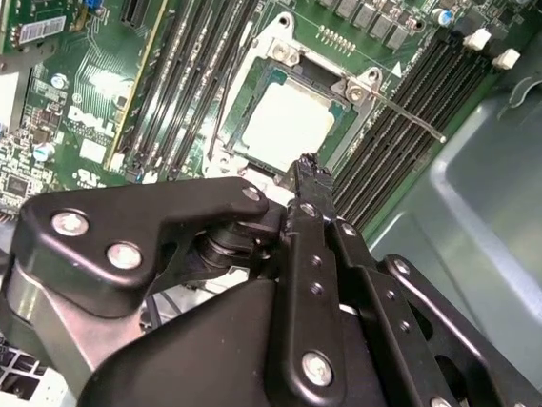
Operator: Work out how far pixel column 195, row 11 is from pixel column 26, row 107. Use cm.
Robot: 11.0 cm
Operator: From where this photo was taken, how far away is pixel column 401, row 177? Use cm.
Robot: 23.2 cm
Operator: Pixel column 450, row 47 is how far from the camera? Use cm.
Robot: 19.3 cm
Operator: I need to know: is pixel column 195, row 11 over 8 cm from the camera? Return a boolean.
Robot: true
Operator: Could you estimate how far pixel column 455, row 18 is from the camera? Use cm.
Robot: 18.9 cm
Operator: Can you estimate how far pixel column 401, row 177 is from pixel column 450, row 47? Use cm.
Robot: 7.7 cm
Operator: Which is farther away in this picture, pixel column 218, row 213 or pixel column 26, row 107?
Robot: pixel column 26, row 107
